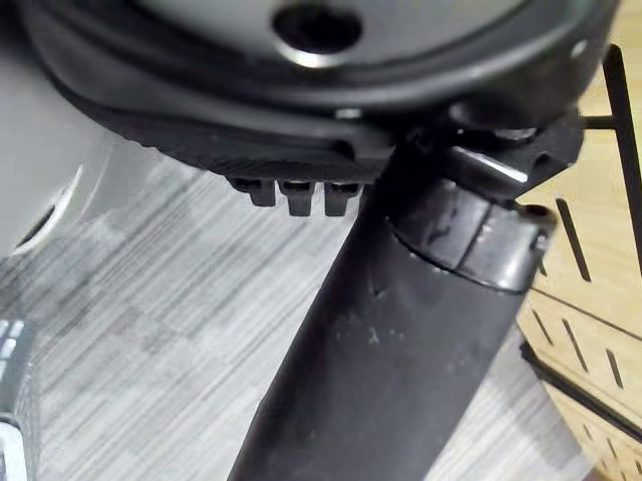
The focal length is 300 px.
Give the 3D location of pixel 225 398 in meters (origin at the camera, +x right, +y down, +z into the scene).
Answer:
(-0.300, 0.380, 0.817)

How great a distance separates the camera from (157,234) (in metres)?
0.606

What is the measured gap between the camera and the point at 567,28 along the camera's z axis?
0.036 metres

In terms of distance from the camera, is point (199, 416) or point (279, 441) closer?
point (279, 441)

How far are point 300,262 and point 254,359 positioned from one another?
298mm

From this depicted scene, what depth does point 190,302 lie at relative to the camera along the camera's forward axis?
0.680 meters

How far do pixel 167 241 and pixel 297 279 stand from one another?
0.982 ft

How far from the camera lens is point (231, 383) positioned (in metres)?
0.806

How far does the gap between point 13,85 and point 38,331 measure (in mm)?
755

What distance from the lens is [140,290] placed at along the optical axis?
0.634 metres

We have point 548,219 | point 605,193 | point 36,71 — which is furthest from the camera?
point 605,193

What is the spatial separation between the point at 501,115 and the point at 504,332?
38 millimetres

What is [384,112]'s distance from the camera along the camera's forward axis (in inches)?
1.87

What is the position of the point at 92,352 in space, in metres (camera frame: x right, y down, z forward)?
(-0.525, 0.202, 0.647)

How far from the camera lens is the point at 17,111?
0.084m

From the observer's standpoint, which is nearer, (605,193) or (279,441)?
(279,441)

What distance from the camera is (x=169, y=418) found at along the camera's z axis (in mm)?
778

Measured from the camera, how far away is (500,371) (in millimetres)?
1248

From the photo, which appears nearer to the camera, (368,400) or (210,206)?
(368,400)

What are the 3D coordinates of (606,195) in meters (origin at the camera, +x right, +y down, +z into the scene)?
(0.338, -0.079, 0.372)

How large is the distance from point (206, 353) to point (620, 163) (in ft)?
2.725

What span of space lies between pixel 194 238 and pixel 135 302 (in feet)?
0.606

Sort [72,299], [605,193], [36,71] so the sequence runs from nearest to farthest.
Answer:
[36,71], [605,193], [72,299]
